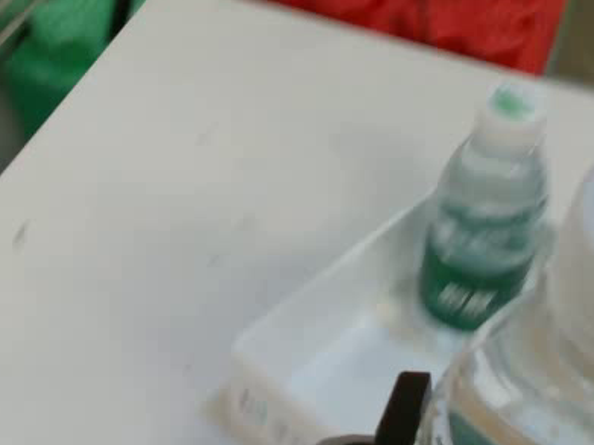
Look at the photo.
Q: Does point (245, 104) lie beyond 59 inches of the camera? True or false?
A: False
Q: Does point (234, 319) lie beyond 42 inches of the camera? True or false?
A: False
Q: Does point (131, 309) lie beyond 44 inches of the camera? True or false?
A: False
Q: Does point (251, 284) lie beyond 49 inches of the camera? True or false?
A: False
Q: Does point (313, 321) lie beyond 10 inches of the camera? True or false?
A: True
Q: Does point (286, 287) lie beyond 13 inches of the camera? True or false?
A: True
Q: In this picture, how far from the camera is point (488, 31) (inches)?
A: Approx. 33.7 inches
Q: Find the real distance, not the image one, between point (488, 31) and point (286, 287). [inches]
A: Approx. 15.6 inches
